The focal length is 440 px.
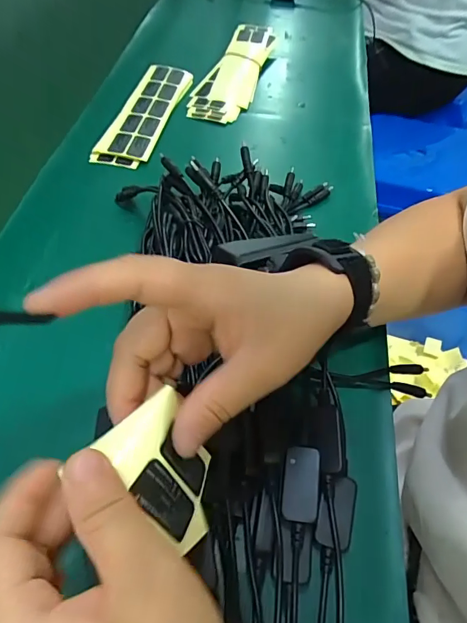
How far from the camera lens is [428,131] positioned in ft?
3.512

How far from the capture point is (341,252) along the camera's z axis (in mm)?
243

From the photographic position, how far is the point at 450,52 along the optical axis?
103.4 cm

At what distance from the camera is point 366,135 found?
0.524m

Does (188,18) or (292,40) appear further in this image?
(188,18)

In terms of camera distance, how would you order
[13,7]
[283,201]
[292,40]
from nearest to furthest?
[283,201], [292,40], [13,7]

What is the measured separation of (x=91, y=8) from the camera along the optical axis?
112.2 cm

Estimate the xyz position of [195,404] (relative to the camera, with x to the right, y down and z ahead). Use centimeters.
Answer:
(-1.6, 3.9, 18.6)

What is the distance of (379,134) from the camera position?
1029 millimetres

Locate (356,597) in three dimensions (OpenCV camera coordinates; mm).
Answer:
(99, 229, 341)

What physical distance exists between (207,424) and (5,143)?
161.4cm

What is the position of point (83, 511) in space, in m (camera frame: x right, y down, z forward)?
(-0.051, 0.068, 0.149)

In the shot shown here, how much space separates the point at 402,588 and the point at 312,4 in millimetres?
886

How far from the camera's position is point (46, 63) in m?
1.300

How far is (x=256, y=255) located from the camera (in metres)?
0.268

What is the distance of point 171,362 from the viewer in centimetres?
21.1

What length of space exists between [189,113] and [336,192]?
0.204 meters

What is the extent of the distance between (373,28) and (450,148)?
34.4 cm

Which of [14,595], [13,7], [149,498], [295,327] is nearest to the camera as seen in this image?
[14,595]

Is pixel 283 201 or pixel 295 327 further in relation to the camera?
pixel 283 201

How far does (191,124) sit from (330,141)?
16.6cm

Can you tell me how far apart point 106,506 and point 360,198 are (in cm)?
42.7

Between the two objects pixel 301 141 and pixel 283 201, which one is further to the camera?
pixel 301 141
